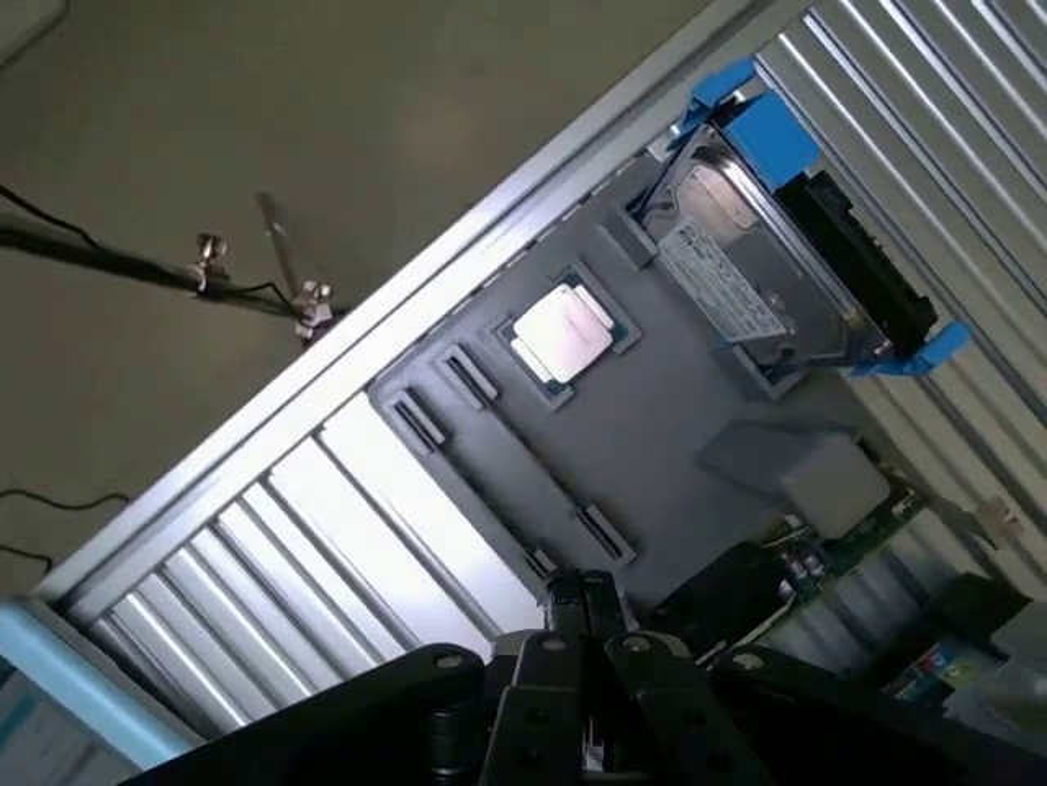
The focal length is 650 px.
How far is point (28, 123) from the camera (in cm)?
122.2
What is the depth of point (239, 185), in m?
1.21
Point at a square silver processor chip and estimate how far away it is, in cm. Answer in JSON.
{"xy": [563, 333], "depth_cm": 33.7}
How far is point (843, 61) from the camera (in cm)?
36.0
